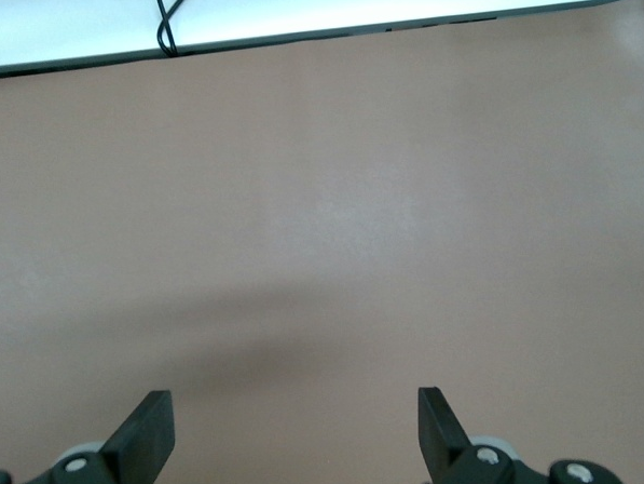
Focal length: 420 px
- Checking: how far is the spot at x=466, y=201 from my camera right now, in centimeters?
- I'd estimate 55.7 centimeters.
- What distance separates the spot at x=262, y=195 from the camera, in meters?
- That's 0.546 meters.
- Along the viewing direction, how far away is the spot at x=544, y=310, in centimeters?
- Maybe 55.6 centimeters.
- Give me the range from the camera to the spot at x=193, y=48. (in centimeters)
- Somewhere near 55.2 centimeters.
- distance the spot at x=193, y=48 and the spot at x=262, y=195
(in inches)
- 8.6 inches
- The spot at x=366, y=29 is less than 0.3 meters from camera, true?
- no
